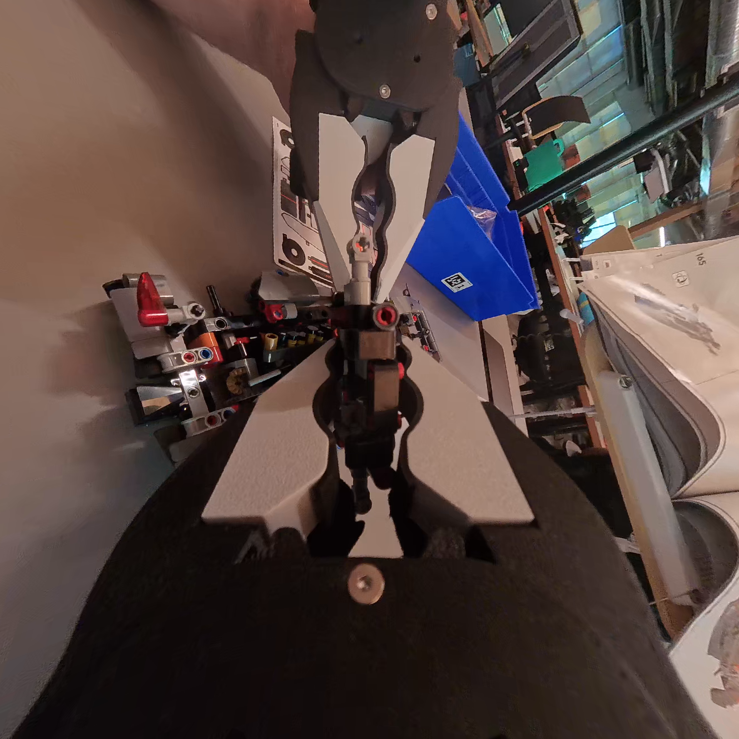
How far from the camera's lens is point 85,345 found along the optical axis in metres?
0.145

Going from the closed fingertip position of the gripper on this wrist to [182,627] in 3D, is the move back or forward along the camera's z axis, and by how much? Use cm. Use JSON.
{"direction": "back", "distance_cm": 10.8}

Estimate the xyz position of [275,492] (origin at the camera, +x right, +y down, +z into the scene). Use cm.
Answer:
(-2.1, 2.7, 6.7)

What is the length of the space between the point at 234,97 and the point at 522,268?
46.5 cm

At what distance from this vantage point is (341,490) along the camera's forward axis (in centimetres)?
13.8

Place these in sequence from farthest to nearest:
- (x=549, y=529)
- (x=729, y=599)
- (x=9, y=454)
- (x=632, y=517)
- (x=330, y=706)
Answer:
(x=632, y=517)
(x=729, y=599)
(x=9, y=454)
(x=549, y=529)
(x=330, y=706)

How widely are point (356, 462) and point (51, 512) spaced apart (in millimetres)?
127

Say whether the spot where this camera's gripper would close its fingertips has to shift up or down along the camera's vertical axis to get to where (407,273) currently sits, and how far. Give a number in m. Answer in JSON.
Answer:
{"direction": "up", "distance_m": 0.113}

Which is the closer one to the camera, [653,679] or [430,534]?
[653,679]

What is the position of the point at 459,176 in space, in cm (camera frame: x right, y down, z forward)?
(14.5, -31.1, 50.0)

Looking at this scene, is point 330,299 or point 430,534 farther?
point 330,299

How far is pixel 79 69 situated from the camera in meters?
0.174

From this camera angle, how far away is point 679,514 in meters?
0.275

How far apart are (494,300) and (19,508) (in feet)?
1.693

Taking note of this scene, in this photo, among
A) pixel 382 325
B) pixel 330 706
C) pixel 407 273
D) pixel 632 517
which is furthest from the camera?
pixel 407 273

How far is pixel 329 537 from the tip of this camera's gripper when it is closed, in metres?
0.104

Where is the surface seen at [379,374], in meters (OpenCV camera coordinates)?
(0.003, 0.002, 0.096)

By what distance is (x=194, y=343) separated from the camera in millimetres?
165

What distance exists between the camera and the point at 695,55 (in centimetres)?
461.6

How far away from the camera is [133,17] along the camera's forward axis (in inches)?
8.17

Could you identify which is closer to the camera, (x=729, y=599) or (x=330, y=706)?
(x=330, y=706)

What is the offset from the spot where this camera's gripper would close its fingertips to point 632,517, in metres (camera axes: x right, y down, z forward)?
(0.254, 0.157, 0.147)

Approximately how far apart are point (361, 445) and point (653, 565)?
0.361 meters

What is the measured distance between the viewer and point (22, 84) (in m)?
0.153

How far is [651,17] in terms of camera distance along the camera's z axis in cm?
471.2

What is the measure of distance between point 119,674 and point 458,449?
6.9 centimetres

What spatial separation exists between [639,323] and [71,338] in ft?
1.385
